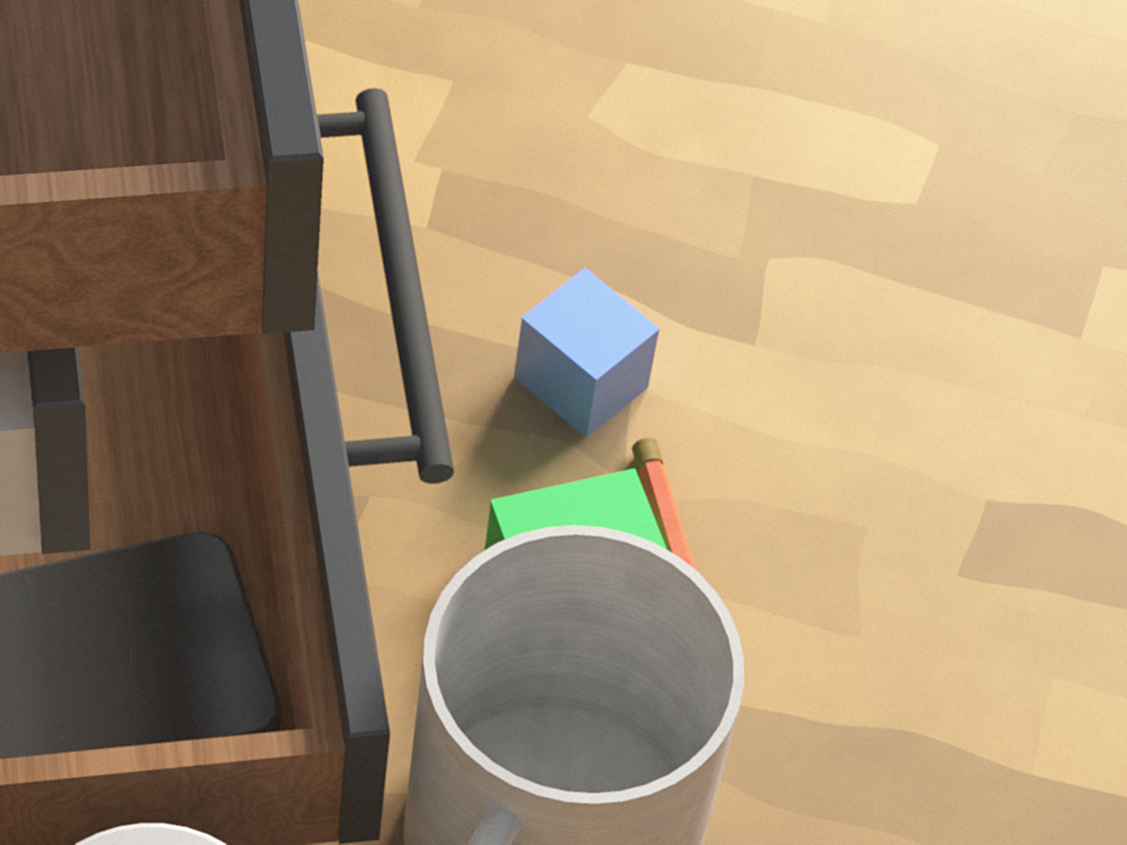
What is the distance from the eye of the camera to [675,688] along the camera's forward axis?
102.7 centimetres

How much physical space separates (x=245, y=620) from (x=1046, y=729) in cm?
25.1

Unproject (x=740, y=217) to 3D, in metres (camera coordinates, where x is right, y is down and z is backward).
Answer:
(0.060, -0.070, -1.189)

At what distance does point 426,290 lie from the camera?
1159 millimetres

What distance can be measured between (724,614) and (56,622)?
0.677 ft

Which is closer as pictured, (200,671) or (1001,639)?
(200,671)

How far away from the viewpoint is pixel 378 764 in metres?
0.981

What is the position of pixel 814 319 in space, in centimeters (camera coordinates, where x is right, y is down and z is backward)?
(8.4, -3.4, -116.7)

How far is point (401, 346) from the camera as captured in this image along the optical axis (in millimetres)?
1077

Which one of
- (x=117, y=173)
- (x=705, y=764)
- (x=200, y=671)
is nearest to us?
(x=117, y=173)

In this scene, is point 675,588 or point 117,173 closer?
point 117,173

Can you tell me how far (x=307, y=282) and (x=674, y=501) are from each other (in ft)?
1.144

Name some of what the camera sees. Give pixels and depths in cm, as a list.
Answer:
- block (585,352): 110.9 cm

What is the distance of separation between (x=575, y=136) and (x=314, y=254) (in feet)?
1.411

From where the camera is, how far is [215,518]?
1.076 metres

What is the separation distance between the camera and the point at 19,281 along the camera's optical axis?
2.540ft

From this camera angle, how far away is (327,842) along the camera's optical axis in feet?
3.343

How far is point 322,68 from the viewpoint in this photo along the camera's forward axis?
3.968ft
